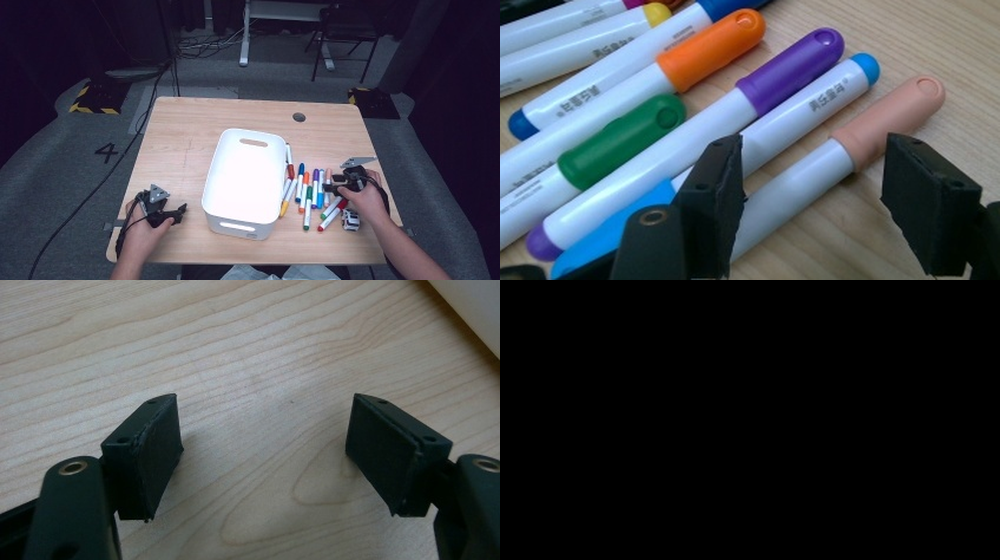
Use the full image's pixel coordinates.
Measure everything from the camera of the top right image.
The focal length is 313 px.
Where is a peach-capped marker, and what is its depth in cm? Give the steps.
Position in the image: (871, 131)
Edges: (819, 147), (841, 179)
Size in pixels = √((841 - 819)² + (179 - 147)²) = 39 px
True size ≈ 1.4 cm
Distance from the camera = focal length × true size / size in pixels = 313 × 1.4 / 39 = 11.2 cm
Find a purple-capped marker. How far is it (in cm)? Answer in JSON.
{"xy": [787, 71], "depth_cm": 12.1}
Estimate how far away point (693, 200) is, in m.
0.065
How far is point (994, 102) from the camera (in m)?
0.127
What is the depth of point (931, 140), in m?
0.123
